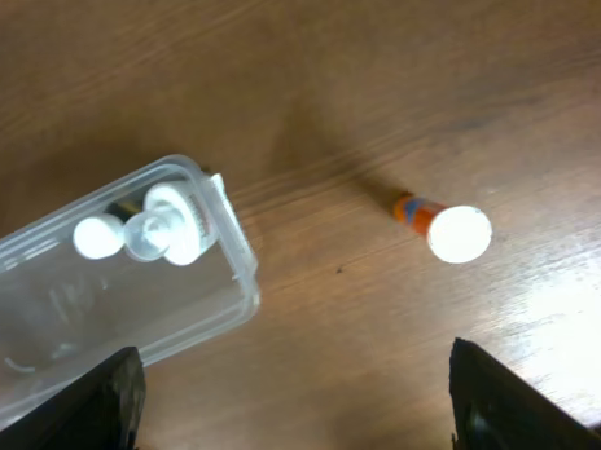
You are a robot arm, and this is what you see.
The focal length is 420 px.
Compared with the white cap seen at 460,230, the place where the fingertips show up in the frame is lower.
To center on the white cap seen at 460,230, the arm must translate right.
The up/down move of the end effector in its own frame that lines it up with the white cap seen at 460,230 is 4.1 cm down.
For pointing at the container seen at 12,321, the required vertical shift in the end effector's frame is down.
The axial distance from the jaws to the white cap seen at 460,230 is 15.4 cm.
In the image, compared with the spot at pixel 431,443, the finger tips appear higher.
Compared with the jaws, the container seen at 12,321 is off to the left.
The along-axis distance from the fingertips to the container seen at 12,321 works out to 27.6 cm.
